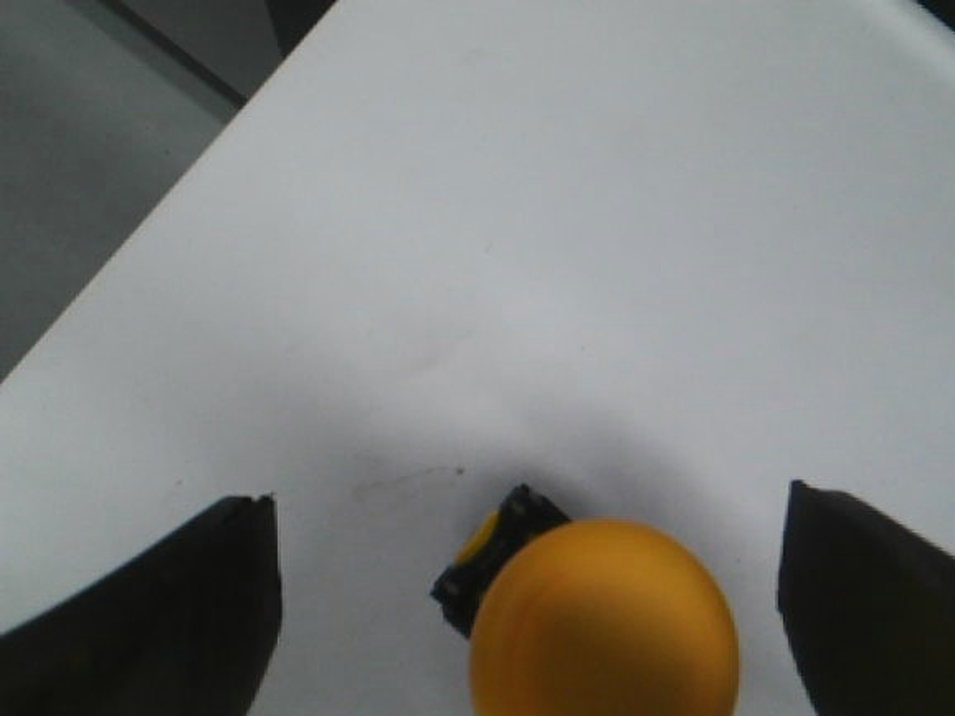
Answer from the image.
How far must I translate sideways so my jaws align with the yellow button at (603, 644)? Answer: Close to 0.4 inches right.
